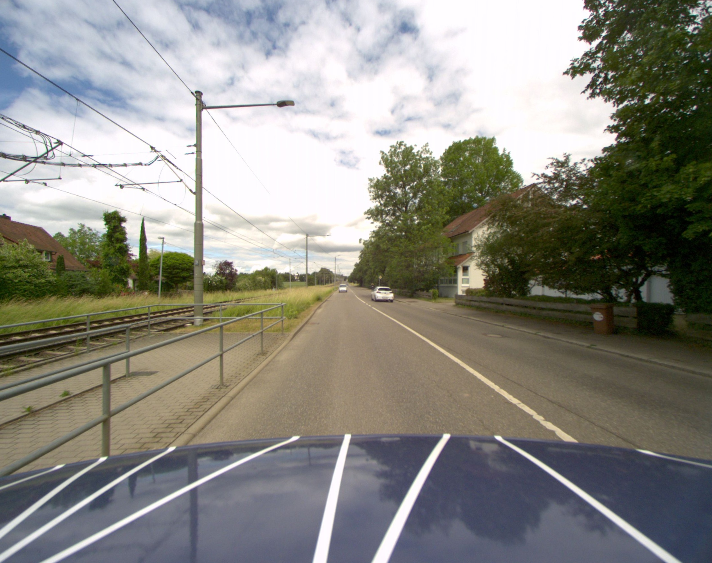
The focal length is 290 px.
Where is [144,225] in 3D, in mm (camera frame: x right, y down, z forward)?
(-23046, -6073, 31566)

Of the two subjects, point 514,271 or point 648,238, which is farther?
point 514,271

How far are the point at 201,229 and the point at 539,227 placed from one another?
12218 mm

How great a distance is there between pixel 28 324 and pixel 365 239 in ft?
99.3

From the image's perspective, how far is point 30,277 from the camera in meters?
19.2

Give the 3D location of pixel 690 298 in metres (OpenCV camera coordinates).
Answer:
(8.07, 0.41, 7.26)

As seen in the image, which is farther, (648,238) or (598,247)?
(598,247)

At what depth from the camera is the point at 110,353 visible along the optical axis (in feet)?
23.1

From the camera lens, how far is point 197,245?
11.2 m

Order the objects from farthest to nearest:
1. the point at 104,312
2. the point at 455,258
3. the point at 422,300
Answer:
1. the point at 455,258
2. the point at 422,300
3. the point at 104,312

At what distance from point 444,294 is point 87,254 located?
2011 inches

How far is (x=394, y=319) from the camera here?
46.5 feet

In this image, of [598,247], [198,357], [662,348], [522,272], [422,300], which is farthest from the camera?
[422,300]

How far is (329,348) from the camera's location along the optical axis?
784 centimetres

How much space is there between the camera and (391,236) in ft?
108

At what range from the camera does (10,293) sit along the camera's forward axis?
17.8m

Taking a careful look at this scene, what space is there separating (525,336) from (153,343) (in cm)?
1150

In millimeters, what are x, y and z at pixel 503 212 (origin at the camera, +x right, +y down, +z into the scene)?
(5988, -2783, 12129)

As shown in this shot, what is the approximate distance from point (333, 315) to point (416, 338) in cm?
818

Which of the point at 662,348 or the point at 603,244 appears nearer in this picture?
the point at 662,348

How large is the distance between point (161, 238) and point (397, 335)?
2611 cm

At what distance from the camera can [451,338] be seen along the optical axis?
9.05 meters

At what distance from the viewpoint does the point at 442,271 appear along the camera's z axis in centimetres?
3039
